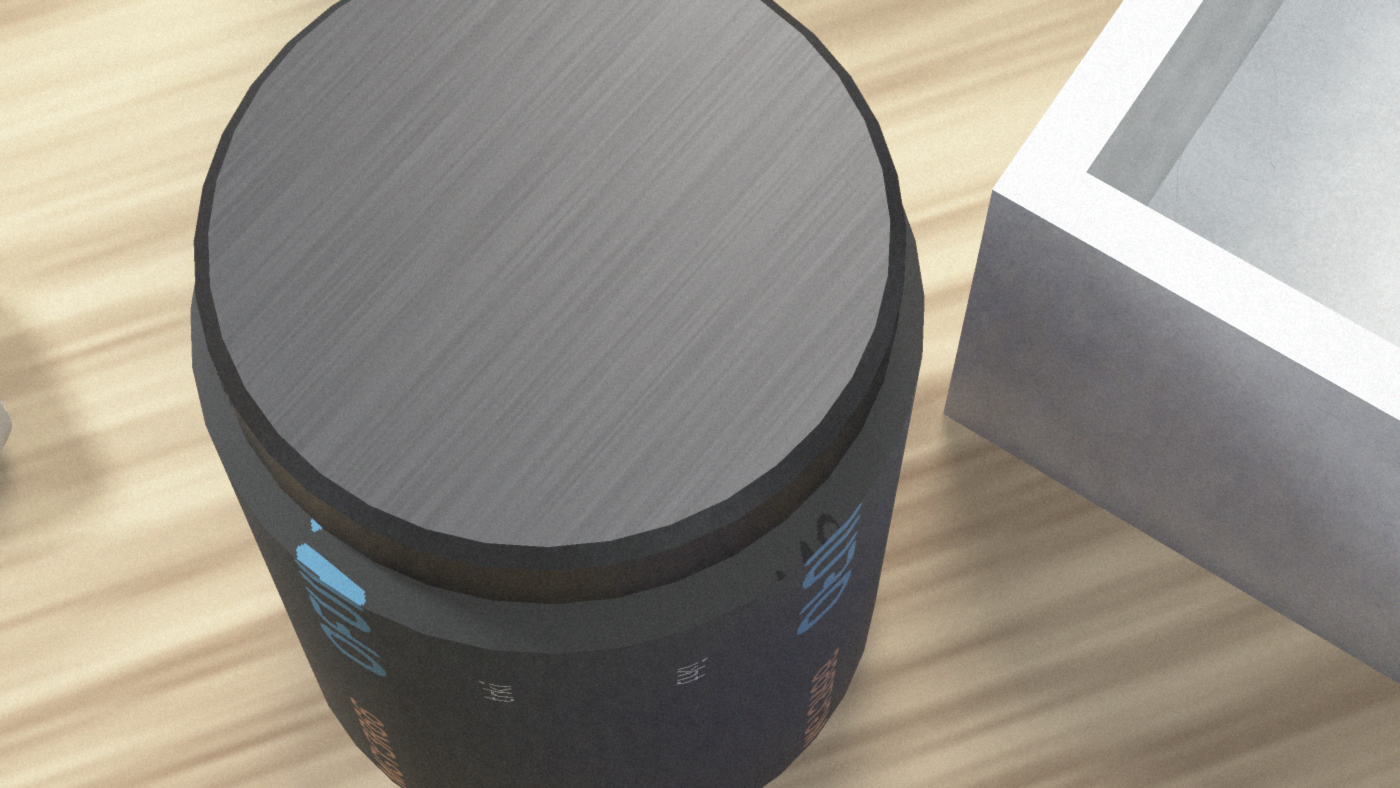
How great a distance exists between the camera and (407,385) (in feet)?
0.951

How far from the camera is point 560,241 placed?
0.974 feet

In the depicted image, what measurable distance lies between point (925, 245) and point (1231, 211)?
5.0 centimetres

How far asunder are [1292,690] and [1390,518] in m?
0.050

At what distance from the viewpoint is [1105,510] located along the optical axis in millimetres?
408

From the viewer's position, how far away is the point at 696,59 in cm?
30.7

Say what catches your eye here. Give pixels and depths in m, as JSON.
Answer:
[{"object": "jar", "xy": [563, 380], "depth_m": 0.290}]

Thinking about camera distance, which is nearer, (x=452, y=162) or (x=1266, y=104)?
(x=452, y=162)

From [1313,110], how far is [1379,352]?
0.350ft

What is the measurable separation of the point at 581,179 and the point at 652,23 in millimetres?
22

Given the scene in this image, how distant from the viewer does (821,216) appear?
298 millimetres

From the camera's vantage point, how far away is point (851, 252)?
0.973 ft

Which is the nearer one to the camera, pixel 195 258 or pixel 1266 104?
pixel 195 258

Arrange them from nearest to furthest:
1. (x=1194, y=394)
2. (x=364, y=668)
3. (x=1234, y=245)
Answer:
(x=364, y=668)
(x=1194, y=394)
(x=1234, y=245)

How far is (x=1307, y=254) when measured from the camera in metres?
0.423

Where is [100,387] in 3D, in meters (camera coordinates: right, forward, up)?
(-0.096, 0.417, 0.001)

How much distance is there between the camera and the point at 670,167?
30.1cm

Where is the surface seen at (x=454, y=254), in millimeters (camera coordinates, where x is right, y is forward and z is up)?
(-28, 296, 16)
